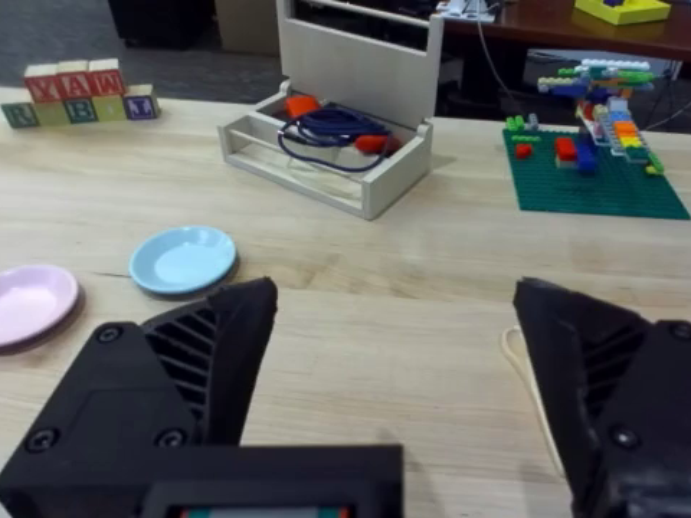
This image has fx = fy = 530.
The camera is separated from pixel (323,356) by 14 inches.
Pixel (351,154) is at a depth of 19 inches.
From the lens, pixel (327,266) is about 17 inches away.
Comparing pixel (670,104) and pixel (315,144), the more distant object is pixel (670,104).
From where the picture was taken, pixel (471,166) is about 22 inches away.
